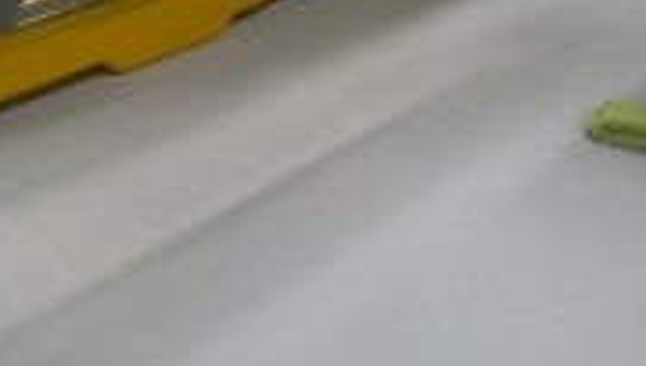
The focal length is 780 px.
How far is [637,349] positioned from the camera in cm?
20.8

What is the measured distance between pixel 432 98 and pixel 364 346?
0.121m

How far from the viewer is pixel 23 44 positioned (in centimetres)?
26.0

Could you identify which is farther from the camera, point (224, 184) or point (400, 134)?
point (400, 134)

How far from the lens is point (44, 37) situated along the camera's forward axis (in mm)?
265

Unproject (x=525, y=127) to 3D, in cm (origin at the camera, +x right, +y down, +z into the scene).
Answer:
(6.9, -2.0, 28.4)

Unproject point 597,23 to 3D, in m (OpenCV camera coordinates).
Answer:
(0.115, -0.068, 0.350)

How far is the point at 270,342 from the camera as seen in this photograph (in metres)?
0.198

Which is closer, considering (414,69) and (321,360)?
(321,360)

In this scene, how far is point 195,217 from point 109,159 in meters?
0.042

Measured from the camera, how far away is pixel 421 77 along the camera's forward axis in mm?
306

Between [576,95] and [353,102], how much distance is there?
0.271 ft

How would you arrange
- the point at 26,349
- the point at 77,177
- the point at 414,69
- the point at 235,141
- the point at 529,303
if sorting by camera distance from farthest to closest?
the point at 414,69 > the point at 235,141 > the point at 77,177 > the point at 529,303 > the point at 26,349

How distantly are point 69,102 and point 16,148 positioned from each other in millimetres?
32

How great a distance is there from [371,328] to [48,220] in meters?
0.100

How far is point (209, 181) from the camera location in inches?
9.72

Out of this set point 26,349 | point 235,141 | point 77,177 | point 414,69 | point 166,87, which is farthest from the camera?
point 414,69

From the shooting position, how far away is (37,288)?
20.5 centimetres

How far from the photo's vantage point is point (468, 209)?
0.246 meters

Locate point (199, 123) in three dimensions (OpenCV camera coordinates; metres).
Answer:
(-0.044, -0.021, 0.272)

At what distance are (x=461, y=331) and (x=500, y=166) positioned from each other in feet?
0.245

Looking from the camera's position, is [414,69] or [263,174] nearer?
[263,174]

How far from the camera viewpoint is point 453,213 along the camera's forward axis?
0.244 m
